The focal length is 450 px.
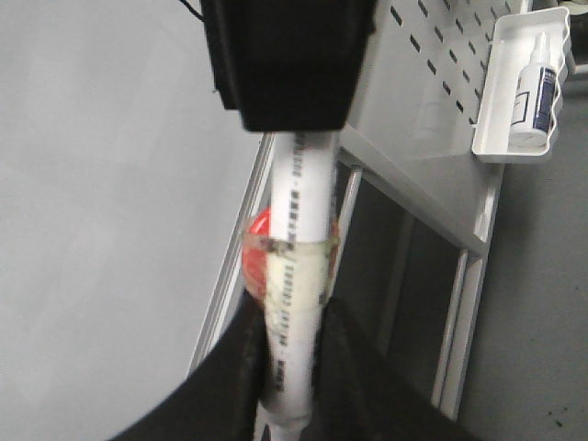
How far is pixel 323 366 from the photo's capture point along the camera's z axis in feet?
0.324

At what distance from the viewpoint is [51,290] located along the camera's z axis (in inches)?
11.53

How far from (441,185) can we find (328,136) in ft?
1.435

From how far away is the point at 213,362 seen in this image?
0.267 ft

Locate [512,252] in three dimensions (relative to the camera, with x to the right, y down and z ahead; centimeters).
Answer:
(43.8, 10.1, 91.9)

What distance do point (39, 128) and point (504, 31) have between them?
561 mm

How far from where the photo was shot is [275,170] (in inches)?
3.68

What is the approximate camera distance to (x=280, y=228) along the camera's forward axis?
95 millimetres

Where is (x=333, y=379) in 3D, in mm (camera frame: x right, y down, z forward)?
(8, 35, 89)

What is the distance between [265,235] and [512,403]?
2.996ft

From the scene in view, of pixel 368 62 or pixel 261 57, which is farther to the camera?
pixel 368 62

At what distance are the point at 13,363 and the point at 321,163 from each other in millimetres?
276

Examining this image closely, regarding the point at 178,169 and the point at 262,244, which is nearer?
the point at 262,244

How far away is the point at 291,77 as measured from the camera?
7.4cm

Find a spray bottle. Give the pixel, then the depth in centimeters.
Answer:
(524, 83), 53.7 centimeters

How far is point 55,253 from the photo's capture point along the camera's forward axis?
0.966 ft

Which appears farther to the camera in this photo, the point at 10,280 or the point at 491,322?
the point at 491,322

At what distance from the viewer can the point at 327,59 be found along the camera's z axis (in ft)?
0.240
